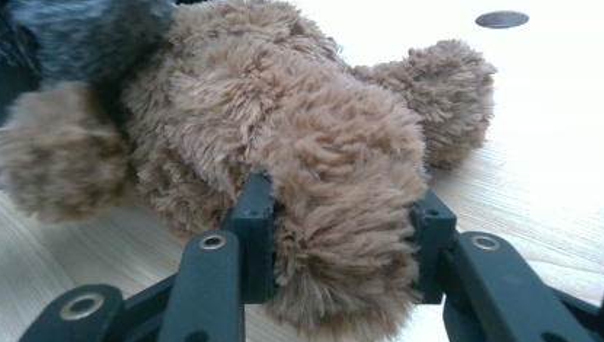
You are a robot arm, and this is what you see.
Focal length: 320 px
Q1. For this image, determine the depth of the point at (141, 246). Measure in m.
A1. 0.203 m

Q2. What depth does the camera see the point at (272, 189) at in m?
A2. 0.083 m

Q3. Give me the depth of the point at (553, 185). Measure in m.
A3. 0.175 m

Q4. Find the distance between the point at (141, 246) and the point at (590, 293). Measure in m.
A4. 0.236 m

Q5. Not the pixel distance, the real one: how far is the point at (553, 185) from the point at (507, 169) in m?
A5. 0.024 m

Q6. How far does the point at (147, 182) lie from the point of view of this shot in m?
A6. 0.147 m

